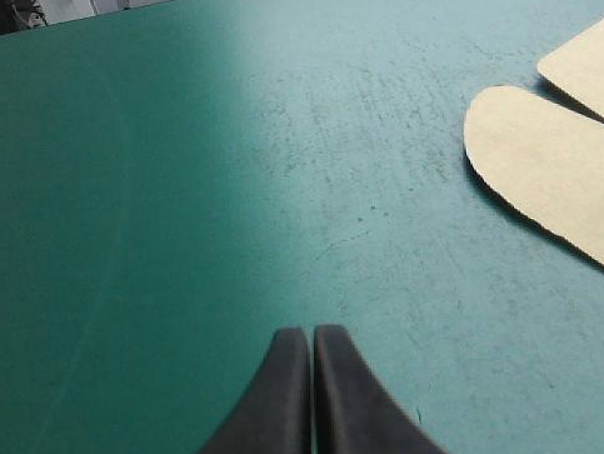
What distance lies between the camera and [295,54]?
1.889 ft

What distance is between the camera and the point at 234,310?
0.357 m

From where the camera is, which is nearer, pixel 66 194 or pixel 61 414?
pixel 61 414

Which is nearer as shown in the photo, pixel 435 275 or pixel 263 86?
pixel 435 275

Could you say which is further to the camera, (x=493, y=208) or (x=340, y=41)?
(x=340, y=41)

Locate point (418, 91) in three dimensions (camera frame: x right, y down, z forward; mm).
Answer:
(94, -109, 497)

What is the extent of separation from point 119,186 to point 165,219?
0.201ft

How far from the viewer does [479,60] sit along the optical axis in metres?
0.516

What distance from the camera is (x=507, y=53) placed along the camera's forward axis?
51.9 cm

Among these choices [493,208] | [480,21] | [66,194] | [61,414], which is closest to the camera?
[61,414]

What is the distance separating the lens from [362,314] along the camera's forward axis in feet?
1.116

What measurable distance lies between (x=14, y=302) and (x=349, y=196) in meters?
0.223

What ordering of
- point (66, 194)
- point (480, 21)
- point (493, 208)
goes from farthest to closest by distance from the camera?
1. point (480, 21)
2. point (66, 194)
3. point (493, 208)

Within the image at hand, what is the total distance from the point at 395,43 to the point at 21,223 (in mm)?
351

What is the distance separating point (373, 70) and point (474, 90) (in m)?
0.092

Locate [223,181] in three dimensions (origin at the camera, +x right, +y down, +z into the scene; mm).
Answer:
(-57, -33, 447)

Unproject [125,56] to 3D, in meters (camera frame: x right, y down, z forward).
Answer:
(-0.179, -0.173, 0.626)

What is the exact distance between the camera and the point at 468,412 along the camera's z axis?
0.953ft

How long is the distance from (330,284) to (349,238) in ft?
0.129

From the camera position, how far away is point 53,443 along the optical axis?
31.3 cm

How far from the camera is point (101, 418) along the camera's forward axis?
1.047 feet

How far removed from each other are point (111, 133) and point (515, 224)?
33.3 centimetres

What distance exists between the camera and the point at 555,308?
1.064 ft
